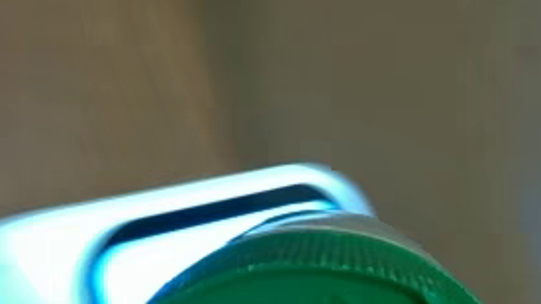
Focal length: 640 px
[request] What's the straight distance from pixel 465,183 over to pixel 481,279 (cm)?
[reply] 3.7 centimetres
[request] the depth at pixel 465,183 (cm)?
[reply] 24.5 centimetres
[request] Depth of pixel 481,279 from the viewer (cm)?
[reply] 24.0 centimetres
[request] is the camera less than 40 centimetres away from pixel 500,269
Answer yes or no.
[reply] Yes
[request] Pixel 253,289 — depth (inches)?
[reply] 2.8 inches
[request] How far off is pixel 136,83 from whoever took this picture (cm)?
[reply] 28.2 centimetres
